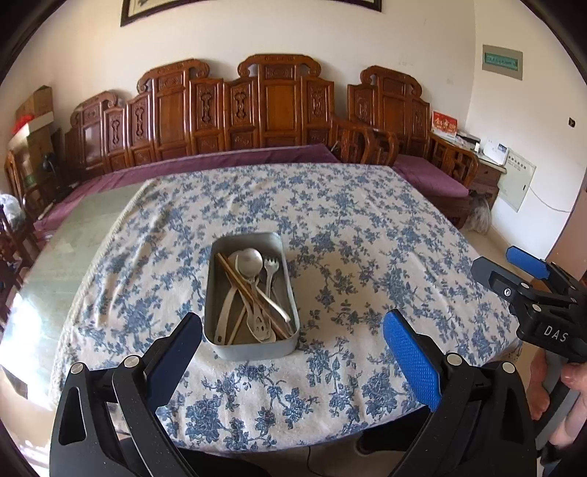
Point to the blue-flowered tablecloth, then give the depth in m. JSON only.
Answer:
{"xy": [349, 239], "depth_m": 0.483}

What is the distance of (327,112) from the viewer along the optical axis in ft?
4.114

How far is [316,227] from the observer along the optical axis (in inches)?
20.03

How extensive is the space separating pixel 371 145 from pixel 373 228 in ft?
1.806

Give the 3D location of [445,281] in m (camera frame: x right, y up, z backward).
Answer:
(0.317, -0.067, -0.391)

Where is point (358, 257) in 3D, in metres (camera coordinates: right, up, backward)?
(0.131, -0.015, -0.439)

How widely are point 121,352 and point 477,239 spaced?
80.88 inches

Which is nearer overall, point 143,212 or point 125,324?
point 125,324

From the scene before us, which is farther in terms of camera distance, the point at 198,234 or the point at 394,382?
the point at 198,234

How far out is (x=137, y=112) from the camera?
103.1cm

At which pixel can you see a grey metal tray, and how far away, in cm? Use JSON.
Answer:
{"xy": [215, 294], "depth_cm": 34.5}

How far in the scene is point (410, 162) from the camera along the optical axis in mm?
1229

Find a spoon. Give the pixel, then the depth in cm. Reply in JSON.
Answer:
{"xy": [251, 259], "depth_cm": 38.4}

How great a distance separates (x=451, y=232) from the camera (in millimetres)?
526

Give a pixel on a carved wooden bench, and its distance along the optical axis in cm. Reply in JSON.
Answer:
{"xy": [264, 114], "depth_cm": 121.5}

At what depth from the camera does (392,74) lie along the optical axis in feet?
3.682

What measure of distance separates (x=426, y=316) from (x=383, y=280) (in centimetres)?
10.7

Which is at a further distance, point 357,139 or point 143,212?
point 357,139

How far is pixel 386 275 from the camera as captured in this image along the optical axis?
40.5cm

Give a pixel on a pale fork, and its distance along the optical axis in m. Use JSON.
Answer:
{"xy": [270, 268], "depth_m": 0.382}

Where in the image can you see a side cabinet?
(484, 165)

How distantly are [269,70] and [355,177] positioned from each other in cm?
98.8

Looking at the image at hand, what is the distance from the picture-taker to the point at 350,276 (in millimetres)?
401
